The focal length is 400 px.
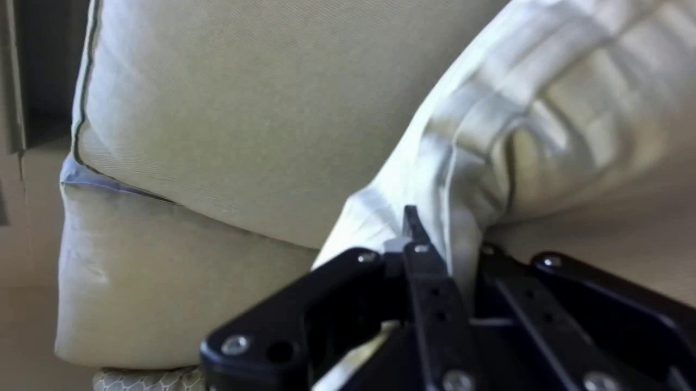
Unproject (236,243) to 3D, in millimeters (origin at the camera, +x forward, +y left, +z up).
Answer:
(676, 196, -80)

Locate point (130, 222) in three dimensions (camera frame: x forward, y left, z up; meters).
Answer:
(0.620, 0.343, -0.041)

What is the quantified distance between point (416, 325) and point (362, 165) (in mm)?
411

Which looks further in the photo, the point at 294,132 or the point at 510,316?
the point at 294,132

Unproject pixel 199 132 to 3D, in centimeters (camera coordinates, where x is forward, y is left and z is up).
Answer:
(43.7, 16.6, 7.1)

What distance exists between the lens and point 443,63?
0.377 metres

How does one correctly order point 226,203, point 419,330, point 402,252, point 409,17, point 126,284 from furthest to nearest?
1. point 126,284
2. point 226,203
3. point 409,17
4. point 402,252
5. point 419,330

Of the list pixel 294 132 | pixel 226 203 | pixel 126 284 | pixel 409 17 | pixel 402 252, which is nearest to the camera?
pixel 402 252

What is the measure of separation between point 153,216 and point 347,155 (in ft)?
1.130

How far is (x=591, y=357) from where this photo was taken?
74 mm

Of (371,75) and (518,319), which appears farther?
(371,75)

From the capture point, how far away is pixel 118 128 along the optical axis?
1.452 feet

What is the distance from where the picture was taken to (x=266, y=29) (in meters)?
0.348

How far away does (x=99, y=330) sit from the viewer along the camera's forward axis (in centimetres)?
75.7

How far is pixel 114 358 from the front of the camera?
0.797 m

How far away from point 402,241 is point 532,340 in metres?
0.063

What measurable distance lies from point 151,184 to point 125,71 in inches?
6.37

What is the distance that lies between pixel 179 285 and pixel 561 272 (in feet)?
2.347

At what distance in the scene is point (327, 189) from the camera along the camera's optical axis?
52.6 centimetres

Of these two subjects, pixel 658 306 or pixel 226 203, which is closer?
pixel 658 306

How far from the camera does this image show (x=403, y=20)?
34.2 centimetres

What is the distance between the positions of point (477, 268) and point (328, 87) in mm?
309

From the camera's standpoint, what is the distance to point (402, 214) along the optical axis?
0.524 ft
